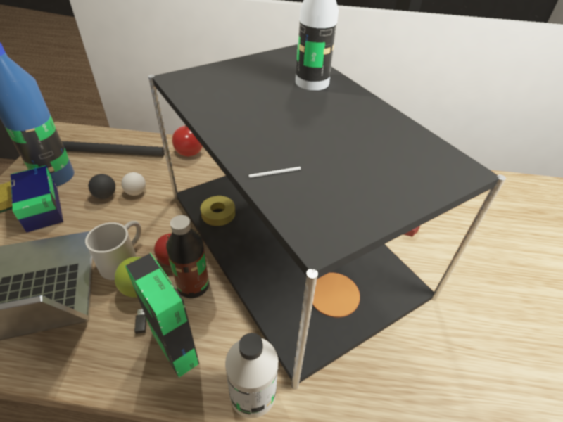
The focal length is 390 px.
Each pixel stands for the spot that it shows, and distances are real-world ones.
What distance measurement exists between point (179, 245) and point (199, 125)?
191mm

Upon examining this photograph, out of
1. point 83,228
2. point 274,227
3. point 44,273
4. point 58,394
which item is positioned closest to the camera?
point 274,227

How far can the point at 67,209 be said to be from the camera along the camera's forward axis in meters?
0.862

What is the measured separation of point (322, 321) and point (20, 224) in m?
0.657

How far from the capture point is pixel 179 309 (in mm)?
502

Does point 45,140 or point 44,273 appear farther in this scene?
point 45,140

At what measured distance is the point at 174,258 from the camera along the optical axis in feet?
2.082

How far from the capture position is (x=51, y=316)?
0.580 meters

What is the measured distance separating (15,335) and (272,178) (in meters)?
0.503

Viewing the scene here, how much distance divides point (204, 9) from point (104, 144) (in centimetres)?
46.5

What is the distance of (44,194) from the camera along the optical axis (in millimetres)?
797

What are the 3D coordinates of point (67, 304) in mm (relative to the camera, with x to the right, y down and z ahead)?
(-372, 162, 681)

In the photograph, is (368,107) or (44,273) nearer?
(368,107)

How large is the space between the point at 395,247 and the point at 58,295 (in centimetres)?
64.8

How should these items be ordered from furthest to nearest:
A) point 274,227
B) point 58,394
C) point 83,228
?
point 83,228
point 58,394
point 274,227

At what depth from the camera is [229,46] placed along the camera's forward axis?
3.771 feet

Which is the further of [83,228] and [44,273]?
[83,228]

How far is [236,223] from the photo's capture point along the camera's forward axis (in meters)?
0.829

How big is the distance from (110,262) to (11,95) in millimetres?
380

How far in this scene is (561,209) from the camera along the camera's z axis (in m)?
0.920

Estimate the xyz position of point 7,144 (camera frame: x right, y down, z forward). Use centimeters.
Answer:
(-143.7, -34.9, 205.6)

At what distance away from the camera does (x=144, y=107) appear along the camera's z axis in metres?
1.336

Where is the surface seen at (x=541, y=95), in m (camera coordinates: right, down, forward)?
(0.746, -0.332, 1.125)
